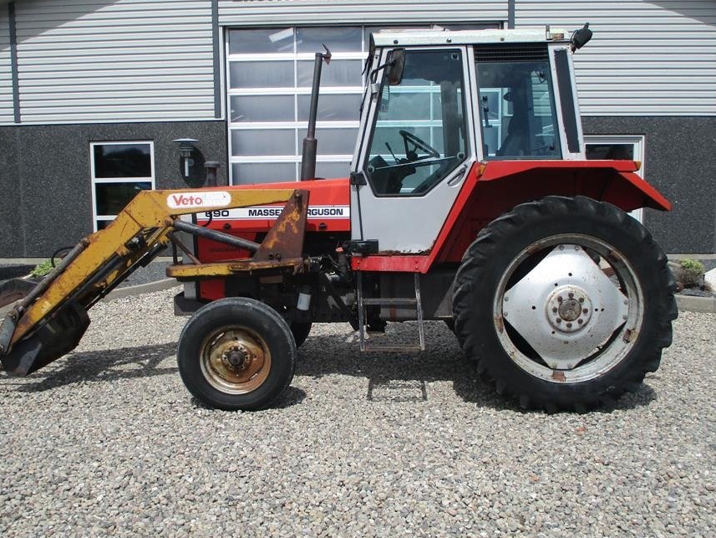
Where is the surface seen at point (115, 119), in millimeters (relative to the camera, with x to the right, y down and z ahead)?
(-4288, -2646, 10811)

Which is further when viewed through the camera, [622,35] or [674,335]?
[622,35]

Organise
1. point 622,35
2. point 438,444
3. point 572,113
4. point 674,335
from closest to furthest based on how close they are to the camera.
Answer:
point 438,444
point 572,113
point 674,335
point 622,35

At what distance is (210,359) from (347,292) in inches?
42.4

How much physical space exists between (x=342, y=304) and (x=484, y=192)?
1.25 m

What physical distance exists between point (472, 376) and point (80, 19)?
9.68m

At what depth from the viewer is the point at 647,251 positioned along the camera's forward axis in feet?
12.7

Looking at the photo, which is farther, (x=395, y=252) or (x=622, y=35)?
(x=622, y=35)

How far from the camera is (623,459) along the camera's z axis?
3.29m

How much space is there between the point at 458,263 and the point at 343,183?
0.97 metres

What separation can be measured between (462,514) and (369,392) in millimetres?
1697

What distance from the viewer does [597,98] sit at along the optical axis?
1086 cm

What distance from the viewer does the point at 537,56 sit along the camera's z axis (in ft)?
13.5

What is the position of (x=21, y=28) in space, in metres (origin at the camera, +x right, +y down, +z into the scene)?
(-5.92, -4.22, 10.65)

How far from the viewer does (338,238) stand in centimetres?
446

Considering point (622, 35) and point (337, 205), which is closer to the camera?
point (337, 205)

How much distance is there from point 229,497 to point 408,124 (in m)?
2.58

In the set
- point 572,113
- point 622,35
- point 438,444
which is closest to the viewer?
point 438,444

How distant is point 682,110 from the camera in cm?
1088

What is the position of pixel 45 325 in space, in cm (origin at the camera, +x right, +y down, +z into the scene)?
(-220, 40, 432)

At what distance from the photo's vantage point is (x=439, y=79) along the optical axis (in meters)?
4.17

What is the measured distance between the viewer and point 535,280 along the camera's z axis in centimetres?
392

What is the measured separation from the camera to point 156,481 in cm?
304
